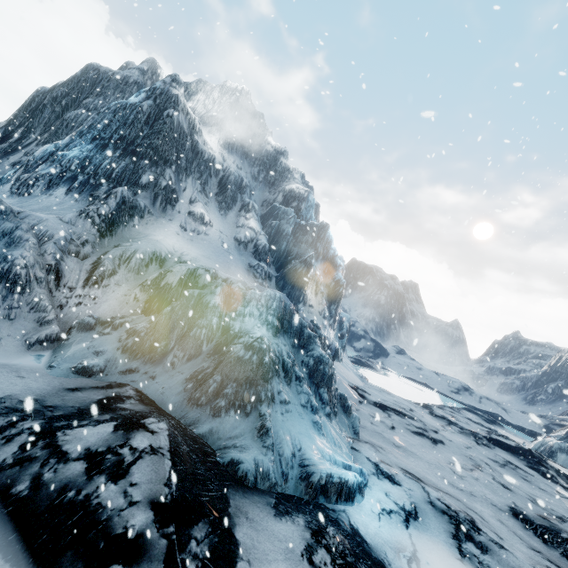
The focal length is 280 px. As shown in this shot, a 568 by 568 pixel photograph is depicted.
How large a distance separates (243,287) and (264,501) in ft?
29.9

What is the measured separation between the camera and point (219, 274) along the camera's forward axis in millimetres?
14312

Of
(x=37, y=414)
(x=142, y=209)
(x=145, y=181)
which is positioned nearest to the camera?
(x=37, y=414)

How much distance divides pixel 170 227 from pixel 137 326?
11.3 metres

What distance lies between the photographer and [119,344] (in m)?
11.3

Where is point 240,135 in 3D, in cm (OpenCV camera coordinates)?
(-564, -1907, 3644)

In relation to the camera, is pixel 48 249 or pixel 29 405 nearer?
pixel 29 405

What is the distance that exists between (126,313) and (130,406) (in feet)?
19.0

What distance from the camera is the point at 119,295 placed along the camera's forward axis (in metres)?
13.2

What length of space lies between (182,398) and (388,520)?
762 cm

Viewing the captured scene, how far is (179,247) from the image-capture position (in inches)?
780

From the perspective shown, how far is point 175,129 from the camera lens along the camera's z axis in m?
23.5

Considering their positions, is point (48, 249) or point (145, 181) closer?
point (48, 249)

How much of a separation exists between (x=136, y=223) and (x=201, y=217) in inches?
245

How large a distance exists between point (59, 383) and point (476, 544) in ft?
46.5

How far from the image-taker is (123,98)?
3119 cm

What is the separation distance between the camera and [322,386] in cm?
1330

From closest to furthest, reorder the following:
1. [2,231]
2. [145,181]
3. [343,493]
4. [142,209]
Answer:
1. [343,493]
2. [2,231]
3. [142,209]
4. [145,181]

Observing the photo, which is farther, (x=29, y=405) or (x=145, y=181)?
(x=145, y=181)

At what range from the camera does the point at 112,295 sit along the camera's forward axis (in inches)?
516

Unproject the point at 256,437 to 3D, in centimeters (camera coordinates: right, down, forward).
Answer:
(-85, 482, 895)

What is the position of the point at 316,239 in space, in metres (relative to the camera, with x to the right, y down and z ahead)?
(3.58, -4.96, 31.42)

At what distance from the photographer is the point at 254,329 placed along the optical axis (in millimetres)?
12828
